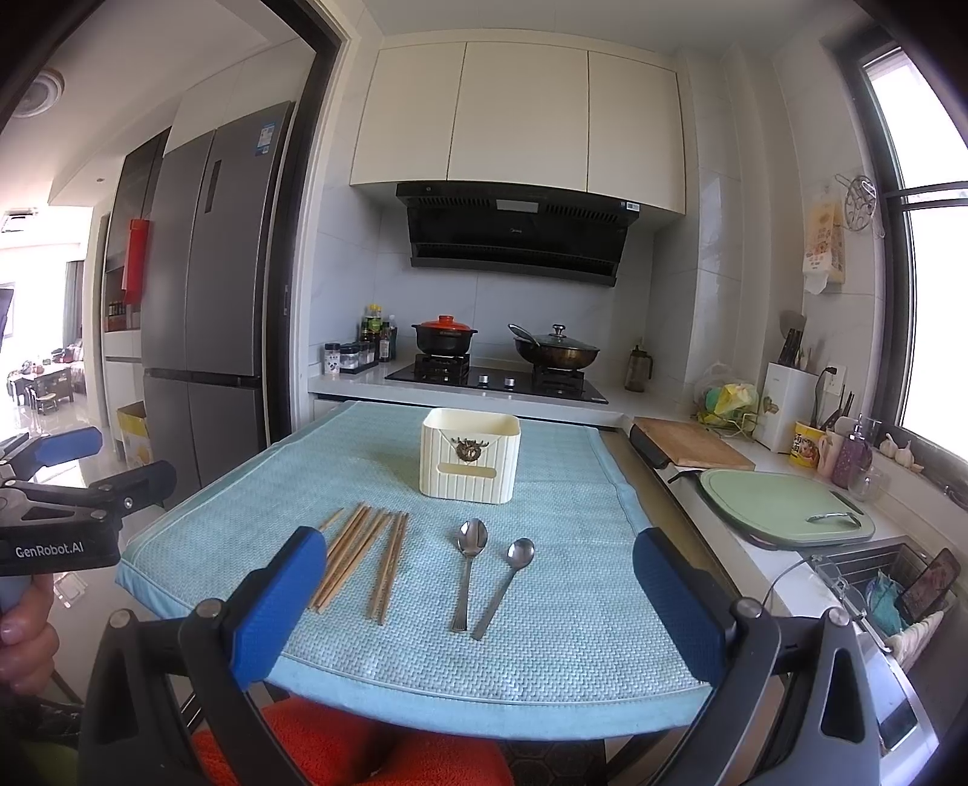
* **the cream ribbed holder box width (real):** 15.7 cm.
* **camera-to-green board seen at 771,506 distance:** 47.4 cm.
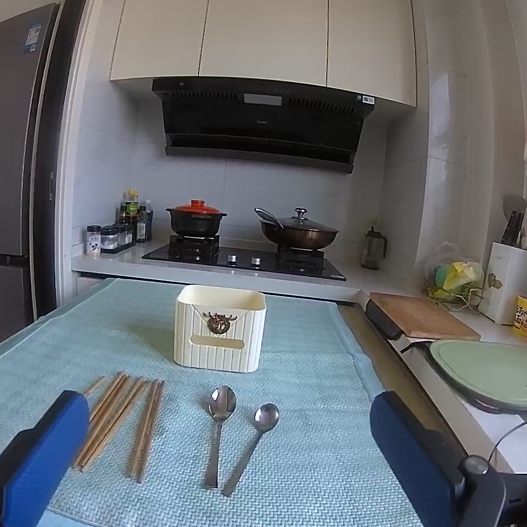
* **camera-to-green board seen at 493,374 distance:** 47.7 cm.
